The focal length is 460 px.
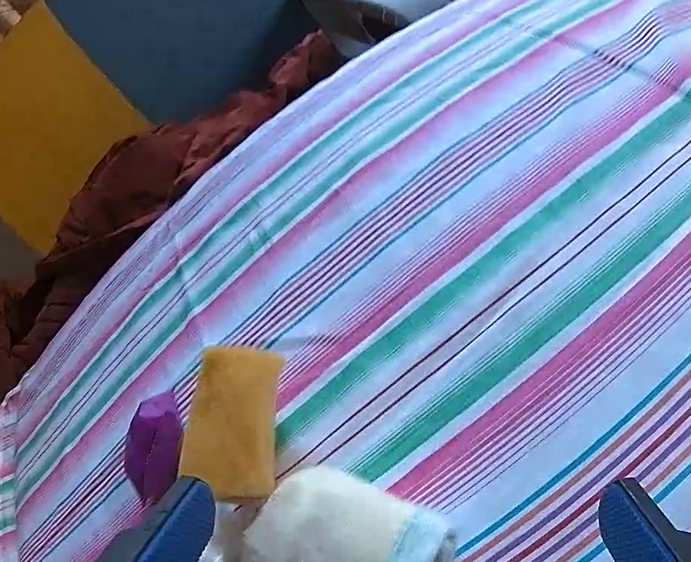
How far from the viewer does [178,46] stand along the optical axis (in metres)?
0.769

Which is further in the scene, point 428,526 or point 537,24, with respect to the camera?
point 537,24

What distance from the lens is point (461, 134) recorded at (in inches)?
10.67

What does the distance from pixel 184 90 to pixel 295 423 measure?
2.616ft

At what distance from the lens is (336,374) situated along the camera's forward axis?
22.1cm

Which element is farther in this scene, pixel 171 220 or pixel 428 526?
pixel 171 220

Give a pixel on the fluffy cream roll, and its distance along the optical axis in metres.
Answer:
[345, 557], 0.126 metres

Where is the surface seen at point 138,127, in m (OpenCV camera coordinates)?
(-0.412, -0.310, 0.821)

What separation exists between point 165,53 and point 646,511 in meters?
0.945

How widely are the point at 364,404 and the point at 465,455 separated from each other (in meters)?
0.054

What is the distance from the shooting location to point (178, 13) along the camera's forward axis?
73.8 cm

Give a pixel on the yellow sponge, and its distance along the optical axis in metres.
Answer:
[232, 431], 0.161 metres

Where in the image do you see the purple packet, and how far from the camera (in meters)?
(153,444), 0.219 meters

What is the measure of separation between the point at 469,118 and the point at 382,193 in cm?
7.6

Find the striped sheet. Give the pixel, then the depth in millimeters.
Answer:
(560,239), 197 millimeters

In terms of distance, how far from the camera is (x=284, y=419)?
22.3 centimetres

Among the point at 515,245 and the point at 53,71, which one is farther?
the point at 53,71

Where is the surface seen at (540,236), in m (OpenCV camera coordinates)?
(0.090, -0.022, 0.204)

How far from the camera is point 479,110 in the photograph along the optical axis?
276 millimetres

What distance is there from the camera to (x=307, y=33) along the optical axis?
0.828 meters

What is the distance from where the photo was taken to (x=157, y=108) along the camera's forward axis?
813mm
